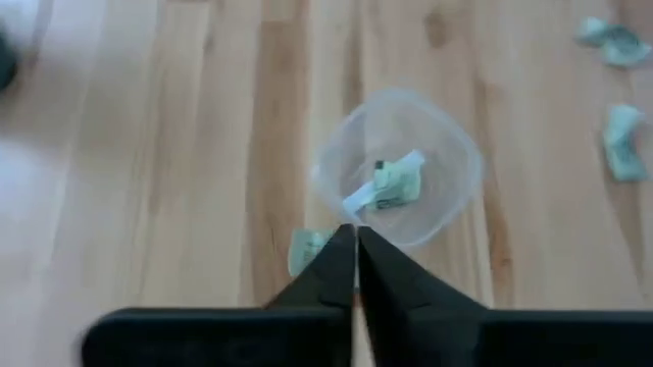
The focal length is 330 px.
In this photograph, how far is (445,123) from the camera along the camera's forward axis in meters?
0.264

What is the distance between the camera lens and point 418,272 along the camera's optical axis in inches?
2.87

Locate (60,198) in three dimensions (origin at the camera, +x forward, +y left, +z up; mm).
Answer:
(245, 201, -9)

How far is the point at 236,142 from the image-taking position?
25.8cm

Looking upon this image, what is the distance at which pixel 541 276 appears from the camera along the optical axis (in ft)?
0.776

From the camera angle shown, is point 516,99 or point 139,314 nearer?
point 139,314

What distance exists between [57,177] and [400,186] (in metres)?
0.260

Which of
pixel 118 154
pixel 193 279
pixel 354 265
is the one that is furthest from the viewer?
pixel 118 154

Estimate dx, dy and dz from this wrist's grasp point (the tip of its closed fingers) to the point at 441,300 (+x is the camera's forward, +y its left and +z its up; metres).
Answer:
(-0.048, -0.011, -0.002)

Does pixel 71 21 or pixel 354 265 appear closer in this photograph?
pixel 354 265

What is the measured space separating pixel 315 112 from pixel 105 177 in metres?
0.169

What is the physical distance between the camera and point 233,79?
0.890 feet

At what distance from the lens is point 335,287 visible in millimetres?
66

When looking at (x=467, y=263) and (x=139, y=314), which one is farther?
(x=467, y=263)

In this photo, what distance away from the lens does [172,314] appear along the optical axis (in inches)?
1.40

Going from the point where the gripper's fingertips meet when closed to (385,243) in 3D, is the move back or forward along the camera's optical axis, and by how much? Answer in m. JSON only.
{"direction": "back", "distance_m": 0.018}

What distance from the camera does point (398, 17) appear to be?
28.8cm

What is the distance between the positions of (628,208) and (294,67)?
11.12 inches

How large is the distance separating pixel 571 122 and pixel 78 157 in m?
0.392

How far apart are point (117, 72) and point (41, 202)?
116 mm

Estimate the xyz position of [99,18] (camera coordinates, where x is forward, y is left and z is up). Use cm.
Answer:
(28.3, 19.9, 14.5)

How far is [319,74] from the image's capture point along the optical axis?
0.896ft

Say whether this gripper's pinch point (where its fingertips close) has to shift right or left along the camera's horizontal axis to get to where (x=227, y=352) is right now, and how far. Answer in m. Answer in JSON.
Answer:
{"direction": "left", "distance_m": 0.021}

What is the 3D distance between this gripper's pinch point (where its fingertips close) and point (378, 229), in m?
0.135

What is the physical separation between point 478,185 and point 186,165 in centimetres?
22.4

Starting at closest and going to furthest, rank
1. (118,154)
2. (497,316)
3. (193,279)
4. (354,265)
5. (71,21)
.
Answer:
(497,316) < (354,265) < (193,279) < (118,154) < (71,21)

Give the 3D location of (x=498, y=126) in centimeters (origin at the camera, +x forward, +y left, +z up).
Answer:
(26.4, -13.6, 4.7)
